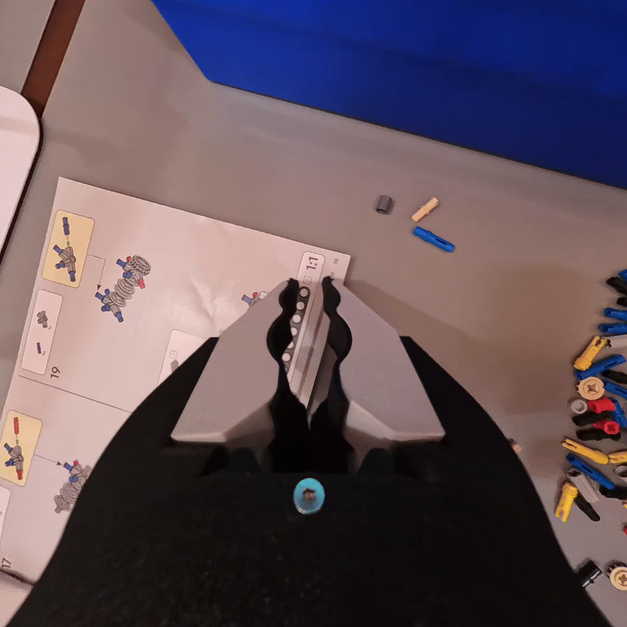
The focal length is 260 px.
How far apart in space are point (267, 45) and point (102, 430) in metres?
0.23

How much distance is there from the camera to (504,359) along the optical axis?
0.15 metres

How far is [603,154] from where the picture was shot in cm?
12.4

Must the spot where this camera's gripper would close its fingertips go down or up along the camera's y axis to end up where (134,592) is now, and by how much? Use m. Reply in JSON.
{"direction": "down", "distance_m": 0.056}

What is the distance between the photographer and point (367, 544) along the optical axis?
0.04m

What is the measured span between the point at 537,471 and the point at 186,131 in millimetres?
292

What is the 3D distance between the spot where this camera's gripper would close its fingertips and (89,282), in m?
0.14

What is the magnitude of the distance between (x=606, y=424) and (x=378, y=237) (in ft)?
0.52

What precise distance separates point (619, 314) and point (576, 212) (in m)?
0.06

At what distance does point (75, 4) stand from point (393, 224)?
0.25m

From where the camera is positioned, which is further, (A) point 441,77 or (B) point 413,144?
(B) point 413,144

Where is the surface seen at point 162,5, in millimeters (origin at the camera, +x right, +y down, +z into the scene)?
(-68, -139, 119)

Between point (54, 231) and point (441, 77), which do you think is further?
point (54, 231)

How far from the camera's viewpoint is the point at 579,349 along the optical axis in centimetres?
14.8

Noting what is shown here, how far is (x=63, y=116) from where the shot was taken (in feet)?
0.57

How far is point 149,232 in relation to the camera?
0.543ft

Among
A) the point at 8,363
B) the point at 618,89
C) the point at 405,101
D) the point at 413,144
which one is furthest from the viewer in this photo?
the point at 8,363

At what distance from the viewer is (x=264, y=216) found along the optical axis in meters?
0.16

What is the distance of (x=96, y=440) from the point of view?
169 millimetres

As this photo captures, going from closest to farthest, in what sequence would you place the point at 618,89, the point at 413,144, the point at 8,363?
the point at 618,89, the point at 413,144, the point at 8,363

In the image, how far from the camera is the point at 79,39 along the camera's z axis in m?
0.17

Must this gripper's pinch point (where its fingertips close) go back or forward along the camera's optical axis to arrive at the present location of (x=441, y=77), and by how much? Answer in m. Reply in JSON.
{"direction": "back", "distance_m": 0.042}

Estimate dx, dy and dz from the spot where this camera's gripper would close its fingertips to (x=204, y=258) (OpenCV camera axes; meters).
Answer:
(-0.067, -0.020, 0.010)

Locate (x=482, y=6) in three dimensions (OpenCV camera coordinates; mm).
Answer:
(52, -94, 81)

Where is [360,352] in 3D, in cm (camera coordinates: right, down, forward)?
(1.6, 1.3, 8.9)

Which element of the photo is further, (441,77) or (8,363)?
(8,363)

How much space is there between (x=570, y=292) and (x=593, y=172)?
6.3 centimetres
